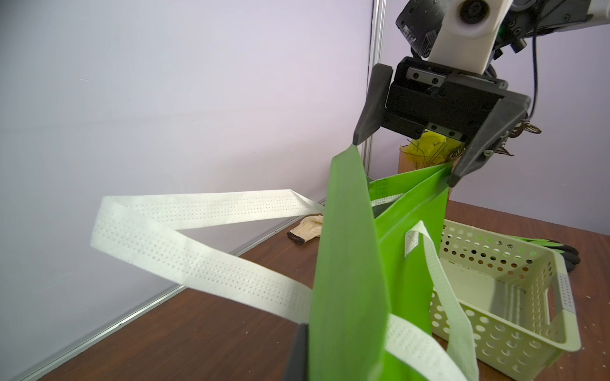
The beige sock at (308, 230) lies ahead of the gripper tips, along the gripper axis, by 0.39 meters.
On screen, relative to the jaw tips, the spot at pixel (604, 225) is higher.
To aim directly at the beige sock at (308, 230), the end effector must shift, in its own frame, down.
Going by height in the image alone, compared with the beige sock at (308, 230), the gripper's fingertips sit lower.
